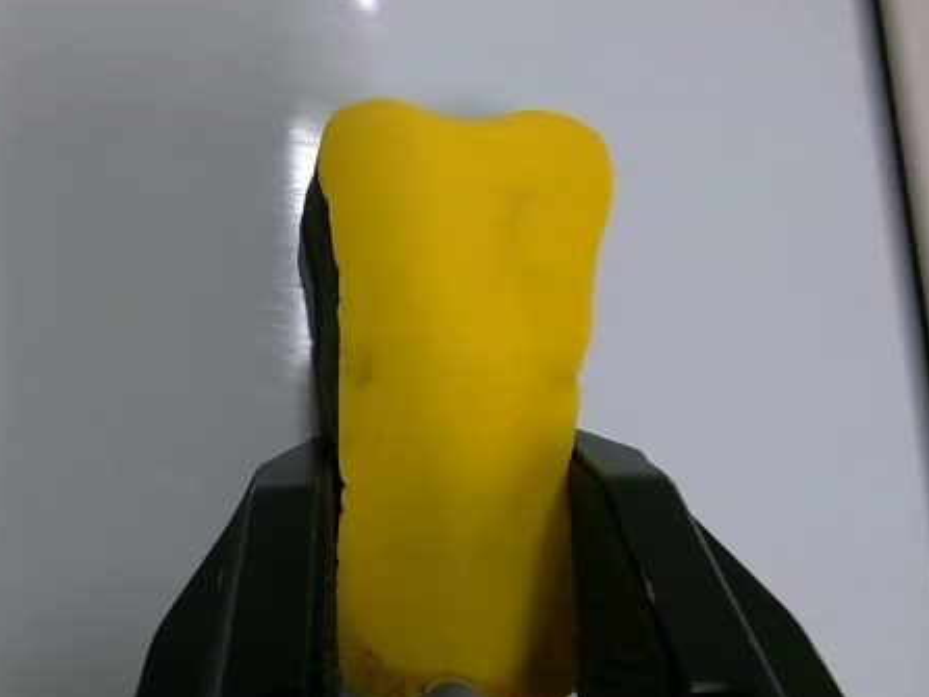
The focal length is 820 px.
width of the yellow block in scene: 2.6 cm
depth reading for the yellow block: 9.1 cm
the yellow block max extent: 6.2 cm
